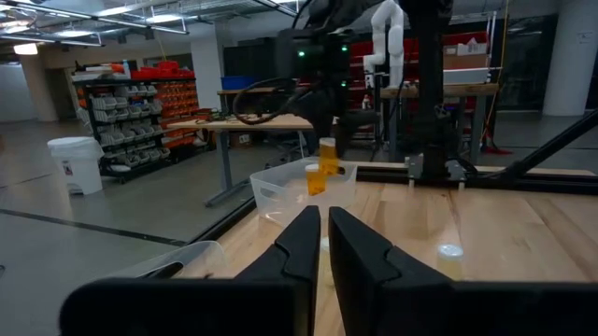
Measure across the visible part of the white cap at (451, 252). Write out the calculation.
Actual size: about 2.7 cm
Opposite edges: (437, 252), (462, 252)
Size in pixels = 462 - 437 = 25 px
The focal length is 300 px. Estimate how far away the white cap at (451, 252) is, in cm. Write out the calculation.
Depth = focal length * actual size / size in pixels = 300 * 2.7 / 25 = 32.4 cm
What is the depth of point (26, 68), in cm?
539.9
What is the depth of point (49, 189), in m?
3.815
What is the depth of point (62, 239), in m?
2.559
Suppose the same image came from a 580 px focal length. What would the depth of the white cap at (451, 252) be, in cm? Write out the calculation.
Depth = focal length * actual size / size in pixels = 580 * 2.7 / 25 = 62.6 cm
